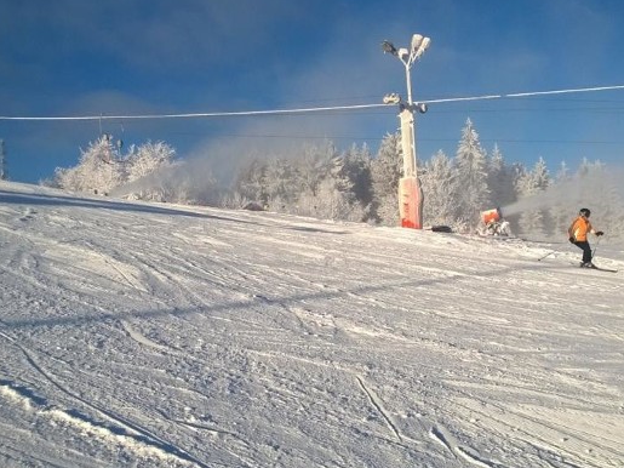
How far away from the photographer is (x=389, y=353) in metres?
6.54

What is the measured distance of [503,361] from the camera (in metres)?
6.55

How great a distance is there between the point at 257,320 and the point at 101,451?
3.57 meters

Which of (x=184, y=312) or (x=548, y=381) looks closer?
(x=548, y=381)

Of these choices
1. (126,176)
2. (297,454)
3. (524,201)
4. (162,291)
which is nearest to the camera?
(297,454)

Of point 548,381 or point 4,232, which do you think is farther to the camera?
point 4,232

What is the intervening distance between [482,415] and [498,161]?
69.7m

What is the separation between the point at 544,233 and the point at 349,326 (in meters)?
56.9

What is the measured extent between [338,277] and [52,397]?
21.6 feet

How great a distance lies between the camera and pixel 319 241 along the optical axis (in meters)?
14.9

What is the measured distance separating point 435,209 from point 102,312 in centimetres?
4804

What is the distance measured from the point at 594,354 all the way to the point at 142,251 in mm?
7507

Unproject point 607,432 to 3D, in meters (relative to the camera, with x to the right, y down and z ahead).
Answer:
(2.36, 1.58, 4.92)

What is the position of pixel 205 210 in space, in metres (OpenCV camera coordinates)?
(-3.92, -0.87, 22.31)

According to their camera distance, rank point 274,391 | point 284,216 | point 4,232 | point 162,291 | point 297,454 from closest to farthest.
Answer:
1. point 297,454
2. point 274,391
3. point 162,291
4. point 4,232
5. point 284,216

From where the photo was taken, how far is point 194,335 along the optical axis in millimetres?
6543

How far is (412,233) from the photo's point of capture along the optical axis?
59.7 ft

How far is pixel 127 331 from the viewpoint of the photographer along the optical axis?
6445 millimetres

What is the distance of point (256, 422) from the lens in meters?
4.53

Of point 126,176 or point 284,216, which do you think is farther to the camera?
point 126,176

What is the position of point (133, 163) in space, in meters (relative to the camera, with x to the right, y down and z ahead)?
(-15.61, -6.20, 53.08)

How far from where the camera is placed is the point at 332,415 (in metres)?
4.77

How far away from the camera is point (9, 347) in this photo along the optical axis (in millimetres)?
5566
